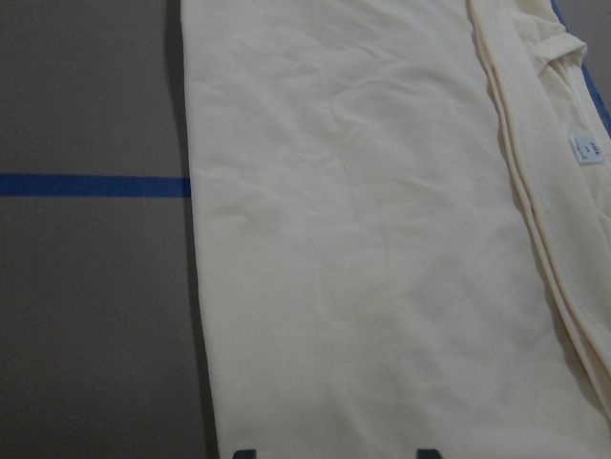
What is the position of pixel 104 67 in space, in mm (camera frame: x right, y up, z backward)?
(-95, 77, -209)

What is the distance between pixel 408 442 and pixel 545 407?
0.075 meters

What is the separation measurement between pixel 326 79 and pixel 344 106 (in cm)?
2.0

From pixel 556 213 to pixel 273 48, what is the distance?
0.593ft

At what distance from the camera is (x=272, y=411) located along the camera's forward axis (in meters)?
0.168

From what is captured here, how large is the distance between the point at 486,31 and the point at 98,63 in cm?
23.7

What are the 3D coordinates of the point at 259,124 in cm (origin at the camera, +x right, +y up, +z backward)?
(-2.3, 5.3, -21.8)

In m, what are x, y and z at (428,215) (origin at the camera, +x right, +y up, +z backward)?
(0.060, 0.008, -0.220)

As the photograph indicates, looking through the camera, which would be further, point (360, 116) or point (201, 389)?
point (360, 116)

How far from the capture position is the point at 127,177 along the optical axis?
191 millimetres

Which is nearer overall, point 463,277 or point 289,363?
point 289,363

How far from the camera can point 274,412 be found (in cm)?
16.8

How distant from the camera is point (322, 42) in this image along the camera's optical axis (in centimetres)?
25.2

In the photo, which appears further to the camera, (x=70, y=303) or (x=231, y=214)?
(x=231, y=214)

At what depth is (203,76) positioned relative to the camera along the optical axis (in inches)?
8.58

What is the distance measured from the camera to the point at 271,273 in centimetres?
19.0

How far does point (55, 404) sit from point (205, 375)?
5.1 cm

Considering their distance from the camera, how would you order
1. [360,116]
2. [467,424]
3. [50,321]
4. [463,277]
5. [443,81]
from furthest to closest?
[443,81]
[360,116]
[463,277]
[467,424]
[50,321]

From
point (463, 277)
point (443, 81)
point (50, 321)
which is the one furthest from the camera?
point (443, 81)

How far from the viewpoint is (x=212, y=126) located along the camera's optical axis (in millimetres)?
209

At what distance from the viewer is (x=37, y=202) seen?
175 millimetres

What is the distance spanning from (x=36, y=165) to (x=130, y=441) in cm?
11.4

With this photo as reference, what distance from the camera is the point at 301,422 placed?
6.67 inches
